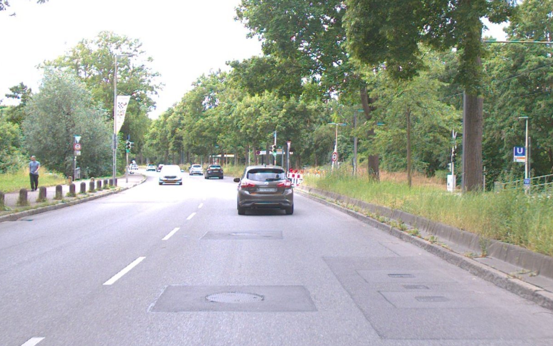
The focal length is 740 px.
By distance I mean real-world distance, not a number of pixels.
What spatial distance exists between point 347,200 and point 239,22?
1100cm

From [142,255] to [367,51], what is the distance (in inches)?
319

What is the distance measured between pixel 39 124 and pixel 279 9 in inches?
1930

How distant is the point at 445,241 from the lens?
43.8 feet

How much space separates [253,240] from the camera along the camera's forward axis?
15.3 m

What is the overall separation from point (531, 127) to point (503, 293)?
49235mm

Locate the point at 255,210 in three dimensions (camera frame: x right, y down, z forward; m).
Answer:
(-0.64, 1.11, 22.68)

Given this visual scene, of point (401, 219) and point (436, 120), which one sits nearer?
point (401, 219)

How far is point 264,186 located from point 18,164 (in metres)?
34.5

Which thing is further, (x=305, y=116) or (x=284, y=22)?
(x=305, y=116)

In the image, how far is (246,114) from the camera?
62936 mm

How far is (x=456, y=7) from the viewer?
2110 cm

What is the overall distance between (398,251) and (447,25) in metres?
9.57

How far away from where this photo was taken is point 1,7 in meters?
30.0

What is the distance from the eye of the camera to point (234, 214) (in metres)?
24.1

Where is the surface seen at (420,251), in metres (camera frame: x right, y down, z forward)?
(2.64, 1.36, 13.49)

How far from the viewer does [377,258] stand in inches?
489

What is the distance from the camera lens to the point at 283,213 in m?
24.3

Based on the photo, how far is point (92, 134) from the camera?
7241 cm

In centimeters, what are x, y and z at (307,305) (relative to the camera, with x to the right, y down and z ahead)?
(34, 140, 821)

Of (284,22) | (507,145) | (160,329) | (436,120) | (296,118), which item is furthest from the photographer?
(296,118)

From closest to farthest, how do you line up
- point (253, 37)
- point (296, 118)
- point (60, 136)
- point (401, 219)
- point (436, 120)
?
point (401, 219) < point (436, 120) < point (253, 37) < point (296, 118) < point (60, 136)

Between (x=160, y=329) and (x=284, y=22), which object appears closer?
(x=160, y=329)
